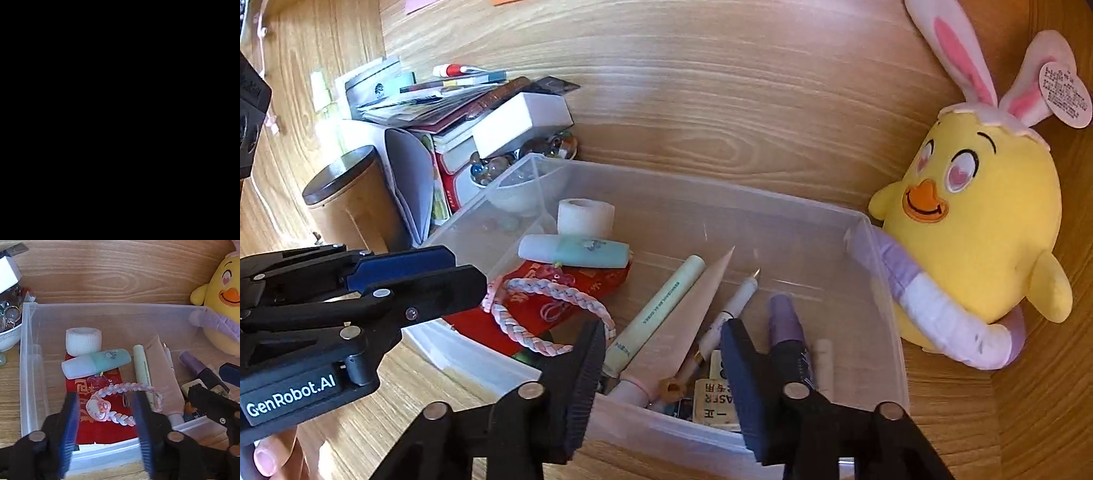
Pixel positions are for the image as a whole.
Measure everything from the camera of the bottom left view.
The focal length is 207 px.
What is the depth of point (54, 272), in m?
0.28
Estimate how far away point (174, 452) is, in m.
0.07
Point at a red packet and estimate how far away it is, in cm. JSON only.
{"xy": [100, 386], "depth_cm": 18.1}
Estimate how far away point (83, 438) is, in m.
0.14
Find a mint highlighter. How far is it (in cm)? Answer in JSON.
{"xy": [97, 361], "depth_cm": 19.7}
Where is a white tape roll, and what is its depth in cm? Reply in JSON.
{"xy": [82, 337], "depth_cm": 20.8}
